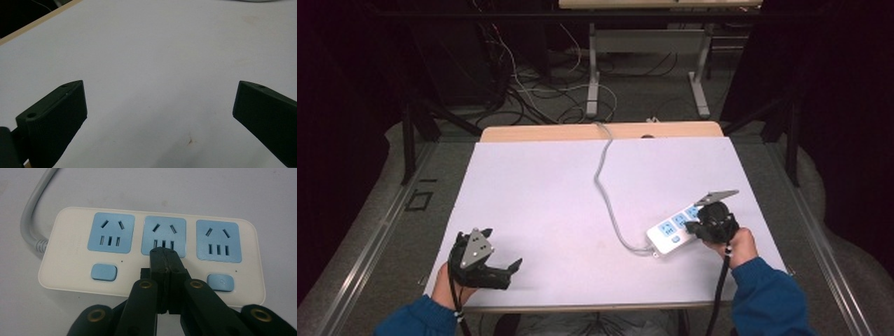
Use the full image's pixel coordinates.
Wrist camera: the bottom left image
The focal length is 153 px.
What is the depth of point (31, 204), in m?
0.161
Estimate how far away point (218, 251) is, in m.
0.117
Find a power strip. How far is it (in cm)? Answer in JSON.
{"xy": [70, 265], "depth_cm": 11.4}
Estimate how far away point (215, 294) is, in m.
0.064
